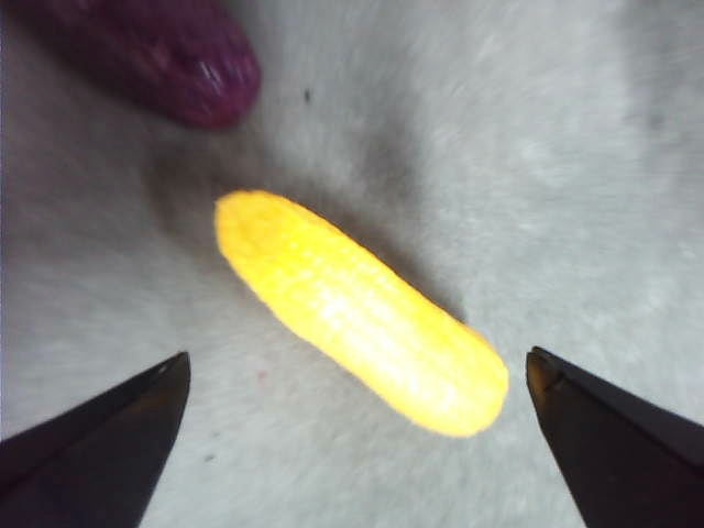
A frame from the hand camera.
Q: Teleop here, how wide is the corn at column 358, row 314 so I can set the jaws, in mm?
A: 38
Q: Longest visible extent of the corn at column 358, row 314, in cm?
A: 13.3
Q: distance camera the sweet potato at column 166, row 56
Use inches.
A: 5.7
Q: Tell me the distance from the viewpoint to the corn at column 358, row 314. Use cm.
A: 16.7
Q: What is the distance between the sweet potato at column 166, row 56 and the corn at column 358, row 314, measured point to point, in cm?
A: 9.7
